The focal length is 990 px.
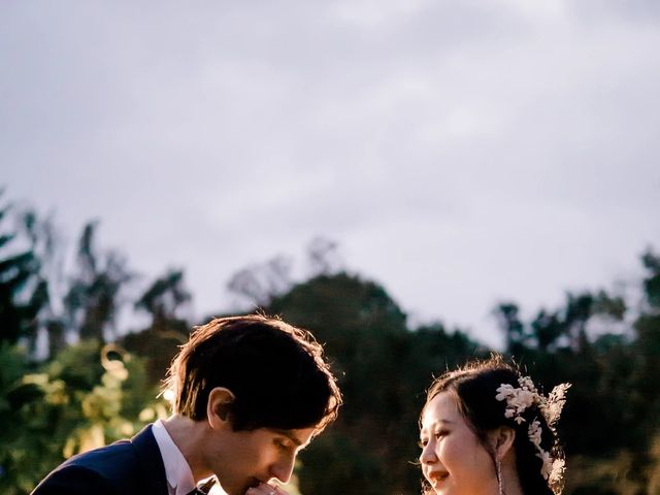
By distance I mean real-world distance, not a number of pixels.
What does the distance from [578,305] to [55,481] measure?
23.3m

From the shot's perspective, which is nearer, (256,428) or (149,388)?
(256,428)

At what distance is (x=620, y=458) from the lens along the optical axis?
55.4 ft

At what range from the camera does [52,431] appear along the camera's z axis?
4688 millimetres

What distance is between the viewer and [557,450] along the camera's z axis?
418 centimetres

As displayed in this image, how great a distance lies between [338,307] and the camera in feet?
78.9

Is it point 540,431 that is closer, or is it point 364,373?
point 540,431

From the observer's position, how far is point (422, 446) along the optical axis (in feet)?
13.3

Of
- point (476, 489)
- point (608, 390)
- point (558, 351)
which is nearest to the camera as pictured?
point (476, 489)

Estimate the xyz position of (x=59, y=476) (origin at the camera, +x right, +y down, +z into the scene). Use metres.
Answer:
(-0.71, 0.60, 2.60)

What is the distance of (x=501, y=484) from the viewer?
392cm

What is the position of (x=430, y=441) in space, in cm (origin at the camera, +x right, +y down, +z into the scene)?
(40, 78, 397)

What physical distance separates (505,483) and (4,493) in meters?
2.28

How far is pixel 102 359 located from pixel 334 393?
7.23 ft

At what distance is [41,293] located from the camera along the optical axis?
8570mm

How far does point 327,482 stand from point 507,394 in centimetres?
1564

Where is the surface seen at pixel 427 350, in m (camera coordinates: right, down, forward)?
(2.30, 2.42, 23.44)

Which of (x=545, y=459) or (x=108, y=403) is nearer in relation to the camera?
(x=545, y=459)

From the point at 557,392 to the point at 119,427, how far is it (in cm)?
212

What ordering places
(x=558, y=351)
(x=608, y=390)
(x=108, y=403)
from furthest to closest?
(x=558, y=351)
(x=608, y=390)
(x=108, y=403)

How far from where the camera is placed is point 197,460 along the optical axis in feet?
9.43

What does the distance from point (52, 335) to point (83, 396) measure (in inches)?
508

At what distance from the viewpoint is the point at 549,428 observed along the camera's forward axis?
4.21 meters
